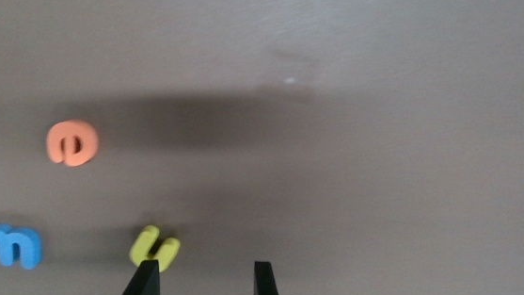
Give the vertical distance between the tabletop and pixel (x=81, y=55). 0.0 centimetres
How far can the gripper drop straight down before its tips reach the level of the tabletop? 5.5 centimetres
